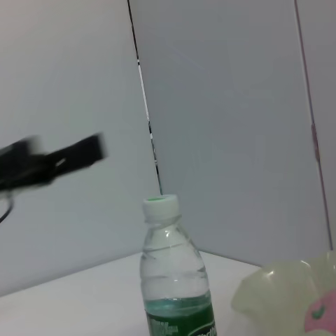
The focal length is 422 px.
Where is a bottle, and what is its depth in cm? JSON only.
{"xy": [175, 287], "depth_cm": 35.3}
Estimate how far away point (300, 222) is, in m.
0.59
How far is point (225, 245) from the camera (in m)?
0.75
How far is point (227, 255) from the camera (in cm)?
75.2
